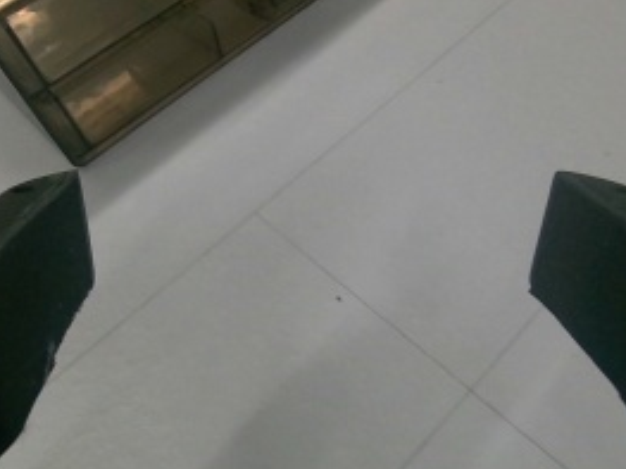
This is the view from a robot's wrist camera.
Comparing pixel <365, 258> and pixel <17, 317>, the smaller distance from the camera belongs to pixel <17, 317>.
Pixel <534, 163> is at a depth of 18.6 centimetres.
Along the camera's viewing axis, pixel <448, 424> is 14.1 centimetres out.
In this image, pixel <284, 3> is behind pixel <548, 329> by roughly 8.0 centimetres.
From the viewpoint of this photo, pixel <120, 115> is 20.4 centimetres away.
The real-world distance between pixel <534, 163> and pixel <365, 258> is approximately 7.0 centimetres.
